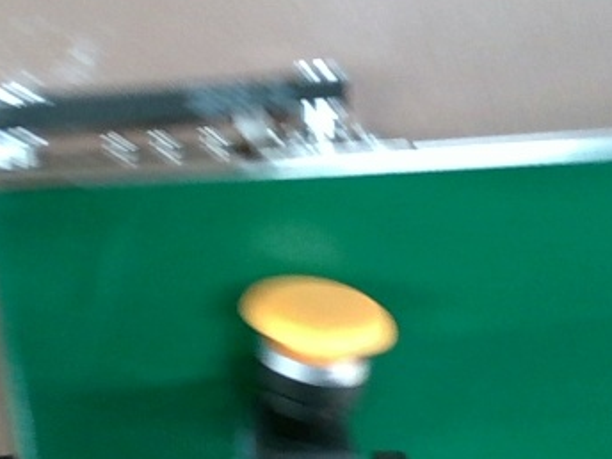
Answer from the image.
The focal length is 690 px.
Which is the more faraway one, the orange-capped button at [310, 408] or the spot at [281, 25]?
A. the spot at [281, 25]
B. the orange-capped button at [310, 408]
A. the spot at [281, 25]
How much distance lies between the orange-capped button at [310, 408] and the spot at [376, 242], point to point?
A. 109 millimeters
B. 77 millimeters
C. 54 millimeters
C. 54 millimeters
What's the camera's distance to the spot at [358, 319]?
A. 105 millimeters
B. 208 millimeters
B. 208 millimeters
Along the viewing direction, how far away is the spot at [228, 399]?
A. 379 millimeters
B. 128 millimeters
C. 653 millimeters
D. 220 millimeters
D. 220 millimeters
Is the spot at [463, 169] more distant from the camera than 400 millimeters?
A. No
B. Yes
A. No
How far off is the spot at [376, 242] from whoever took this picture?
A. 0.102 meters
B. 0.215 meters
B. 0.215 meters
